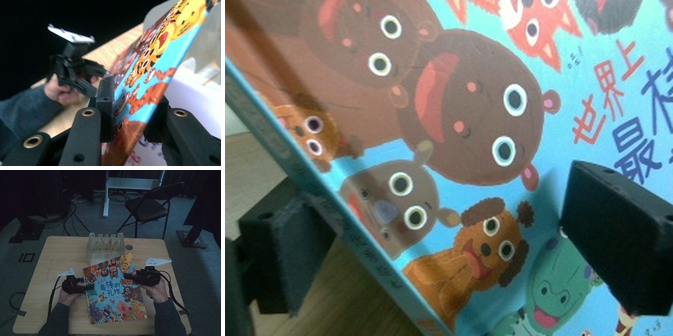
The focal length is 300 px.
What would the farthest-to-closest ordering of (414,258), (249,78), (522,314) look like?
(522,314) > (414,258) > (249,78)

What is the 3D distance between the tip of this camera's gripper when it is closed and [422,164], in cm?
2.1

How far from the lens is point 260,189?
0.155 metres

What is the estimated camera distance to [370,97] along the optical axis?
0.278 feet

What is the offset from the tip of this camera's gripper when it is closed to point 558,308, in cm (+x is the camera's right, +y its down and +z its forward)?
(4.3, 5.3, 1.0)

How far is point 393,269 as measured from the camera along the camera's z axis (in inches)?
3.40

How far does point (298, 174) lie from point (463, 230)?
0.054 metres

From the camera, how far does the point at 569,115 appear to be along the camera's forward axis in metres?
0.122

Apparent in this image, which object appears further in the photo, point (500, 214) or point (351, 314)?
point (351, 314)

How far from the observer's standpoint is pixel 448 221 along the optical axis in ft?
0.321

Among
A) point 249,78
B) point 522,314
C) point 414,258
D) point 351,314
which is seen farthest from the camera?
point 351,314

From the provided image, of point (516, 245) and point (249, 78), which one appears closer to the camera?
point (249, 78)

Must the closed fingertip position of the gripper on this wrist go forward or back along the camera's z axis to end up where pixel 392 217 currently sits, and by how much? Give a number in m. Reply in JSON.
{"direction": "back", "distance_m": 0.023}

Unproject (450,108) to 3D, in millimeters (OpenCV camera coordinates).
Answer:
(0, -19, 97)

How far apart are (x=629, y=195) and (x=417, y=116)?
59 mm

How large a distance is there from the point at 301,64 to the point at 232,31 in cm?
1.7

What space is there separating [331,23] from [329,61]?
10mm

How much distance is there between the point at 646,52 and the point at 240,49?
0.158 metres

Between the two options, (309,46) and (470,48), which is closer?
(309,46)

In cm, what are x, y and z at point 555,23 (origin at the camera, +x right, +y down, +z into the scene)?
(4.0, -5.4, 11.7)

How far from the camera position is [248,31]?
7.0 centimetres

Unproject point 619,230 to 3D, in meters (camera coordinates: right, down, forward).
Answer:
(0.042, 0.015, 0.079)

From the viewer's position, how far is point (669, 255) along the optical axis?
6.8 centimetres

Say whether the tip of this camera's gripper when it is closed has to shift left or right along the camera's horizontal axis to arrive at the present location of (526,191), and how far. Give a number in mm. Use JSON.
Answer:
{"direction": "right", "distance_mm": 28}

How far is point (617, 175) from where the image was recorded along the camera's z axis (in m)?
0.087

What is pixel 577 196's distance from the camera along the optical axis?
94 mm

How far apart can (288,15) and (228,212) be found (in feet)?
0.360
